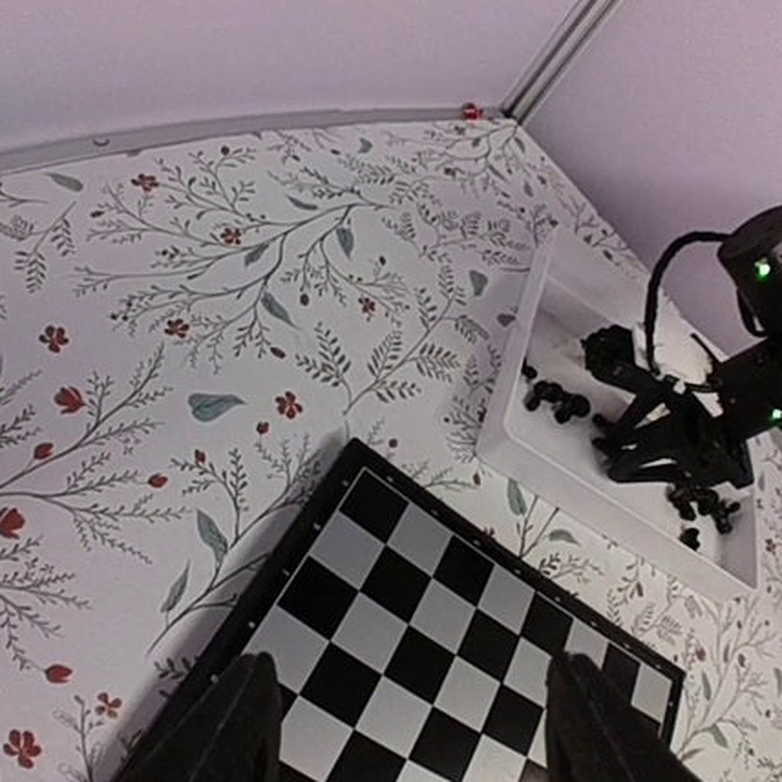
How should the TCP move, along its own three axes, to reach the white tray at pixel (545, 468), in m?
0.085 m right, 0.140 m down, 0.264 m forward
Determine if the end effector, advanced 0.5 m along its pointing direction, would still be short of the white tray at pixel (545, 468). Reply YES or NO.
NO
